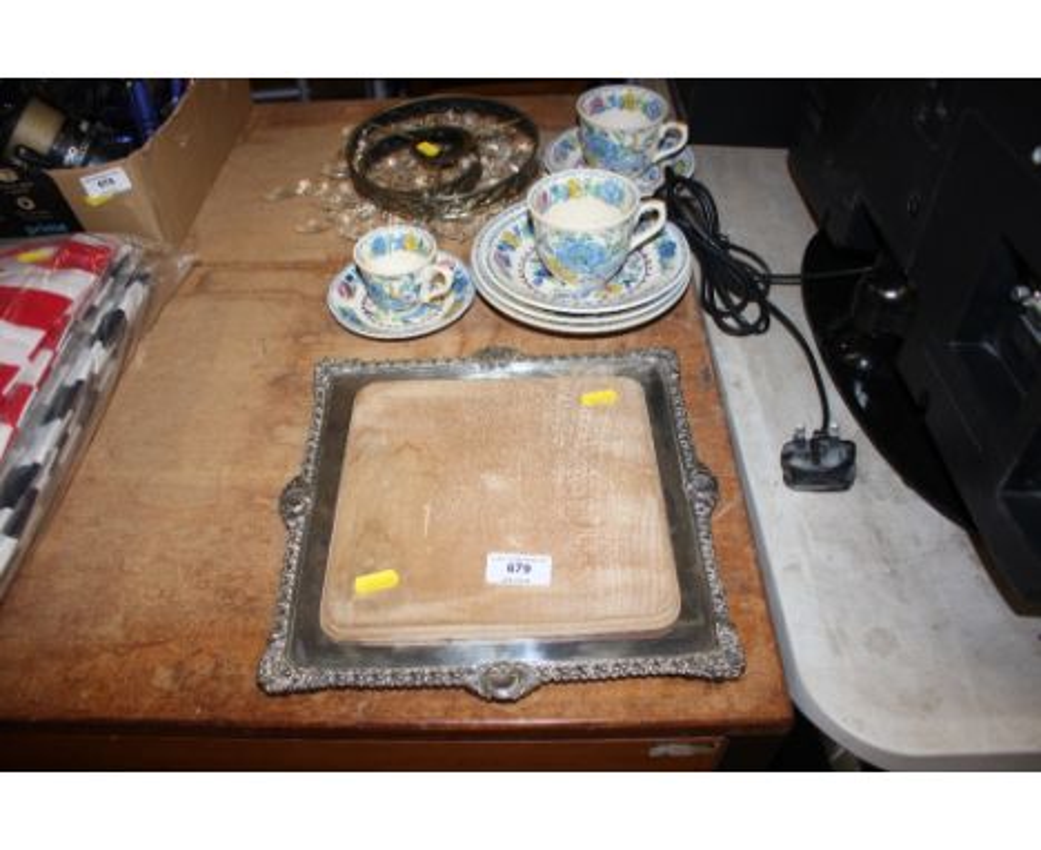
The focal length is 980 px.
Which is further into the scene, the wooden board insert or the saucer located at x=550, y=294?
It would be the saucer.
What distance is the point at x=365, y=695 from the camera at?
That's 59.2 cm.
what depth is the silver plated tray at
Roughly 59.1 cm.
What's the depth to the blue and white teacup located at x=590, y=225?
Roughly 75.2 cm from the viewpoint.
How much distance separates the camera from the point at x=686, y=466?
Depth: 67.1 cm.
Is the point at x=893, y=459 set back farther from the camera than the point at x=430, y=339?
no
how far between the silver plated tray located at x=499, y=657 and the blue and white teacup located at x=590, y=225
Just about 34.0 cm.
